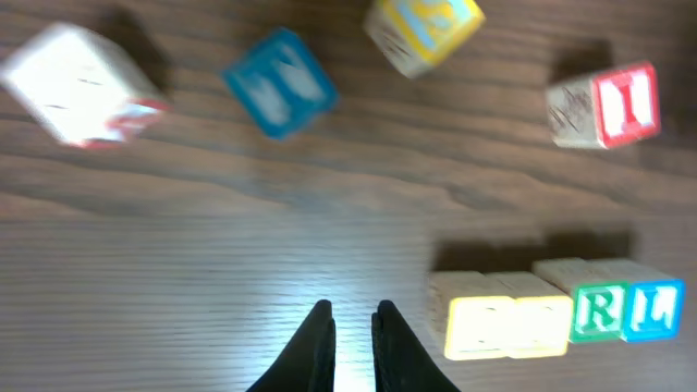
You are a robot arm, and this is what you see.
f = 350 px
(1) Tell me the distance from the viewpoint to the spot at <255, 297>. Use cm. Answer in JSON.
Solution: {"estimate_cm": 17.2}
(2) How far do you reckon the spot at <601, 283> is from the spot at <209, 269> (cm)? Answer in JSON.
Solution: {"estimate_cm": 18.7}
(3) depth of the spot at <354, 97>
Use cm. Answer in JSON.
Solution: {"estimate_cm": 16.3}
